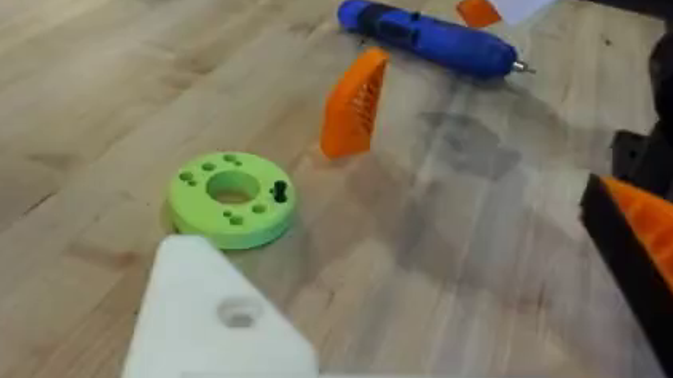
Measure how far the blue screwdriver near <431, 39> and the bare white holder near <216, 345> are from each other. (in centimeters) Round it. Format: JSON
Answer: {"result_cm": 57}
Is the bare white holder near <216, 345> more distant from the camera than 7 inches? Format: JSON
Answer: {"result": false}
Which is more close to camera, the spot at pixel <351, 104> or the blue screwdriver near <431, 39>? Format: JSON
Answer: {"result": "spot at pixel <351, 104>"}
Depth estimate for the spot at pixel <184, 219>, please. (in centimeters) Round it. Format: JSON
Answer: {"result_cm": 38}
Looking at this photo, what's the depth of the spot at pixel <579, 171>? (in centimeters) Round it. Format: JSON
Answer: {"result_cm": 52}
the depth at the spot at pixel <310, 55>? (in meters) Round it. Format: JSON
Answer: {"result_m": 0.63}
